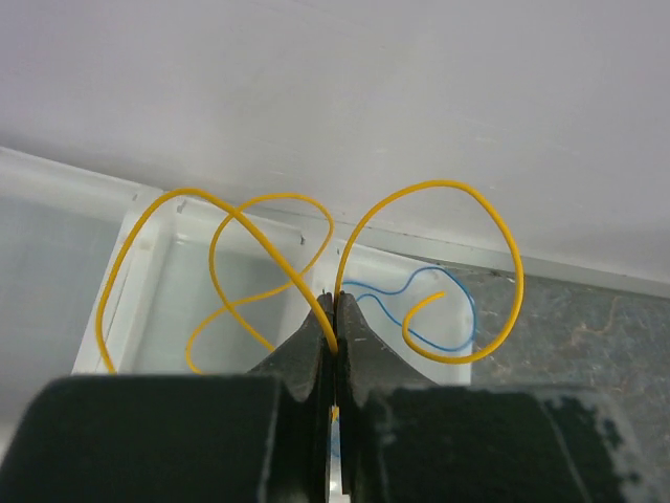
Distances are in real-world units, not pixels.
Measured point to point, the point at 3,385 and the point at 188,131 are 20.3 cm apart.
The segment joining the point at 220,165 and the point at 374,328 has a length of 18.9 cm.
The z-distance from the camera to the point at 436,237 is 43.1 cm.
Seen from the camera, the point at 220,165 lies at a depth of 30.9 cm.
The point at 621,135 lies at roughly 25.6 cm from the camera.
